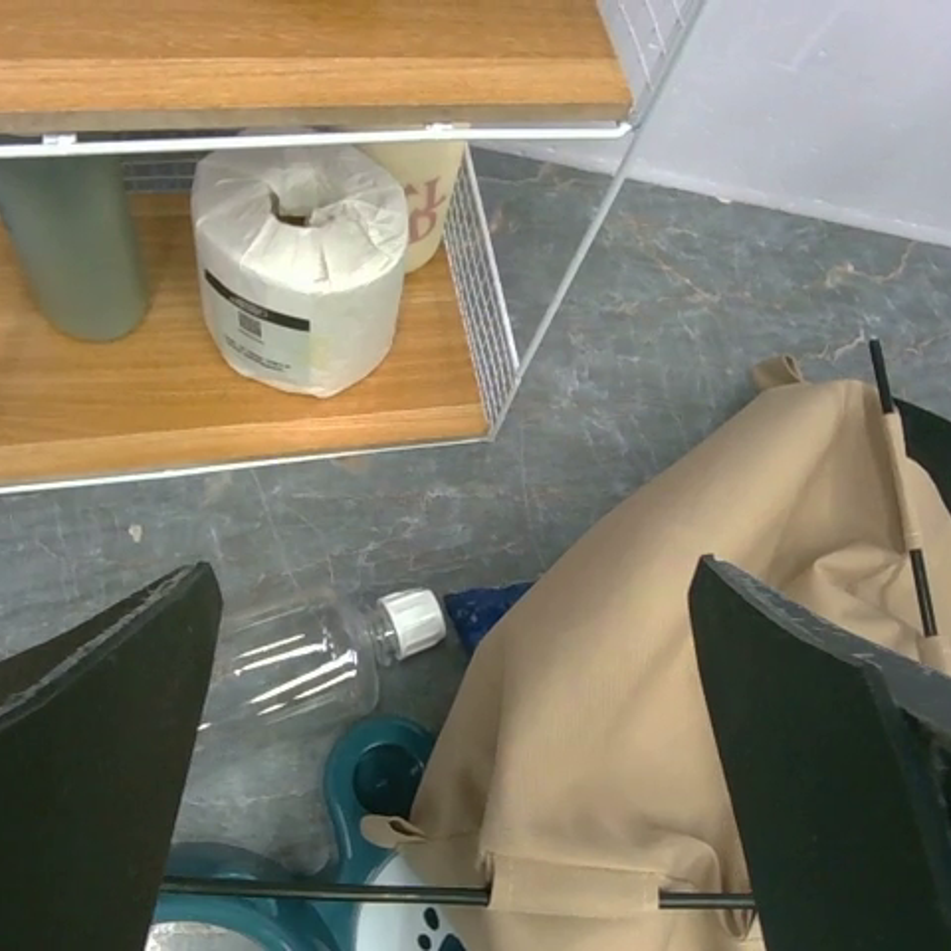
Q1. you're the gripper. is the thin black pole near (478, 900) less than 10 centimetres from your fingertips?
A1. no

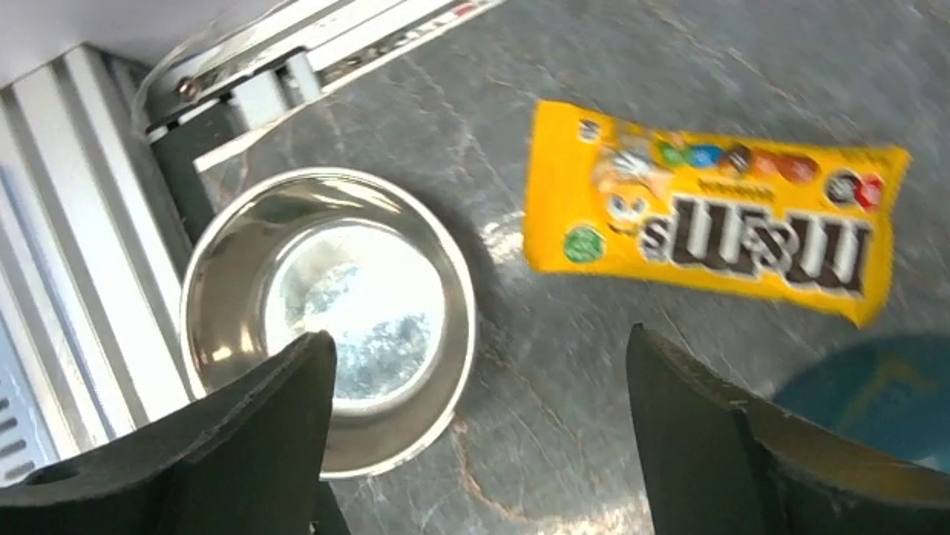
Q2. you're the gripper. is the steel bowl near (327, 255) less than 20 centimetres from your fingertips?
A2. yes

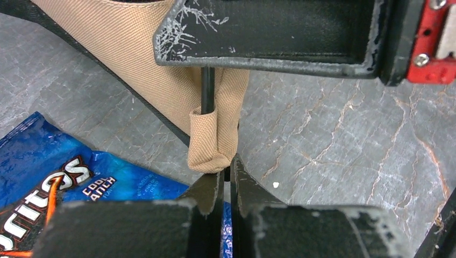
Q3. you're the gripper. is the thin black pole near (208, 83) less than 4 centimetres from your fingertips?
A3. no

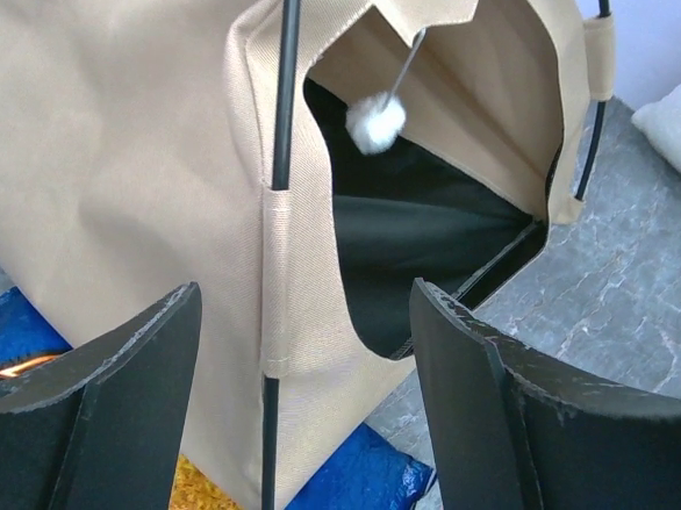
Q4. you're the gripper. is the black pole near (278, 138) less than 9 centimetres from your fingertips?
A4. yes

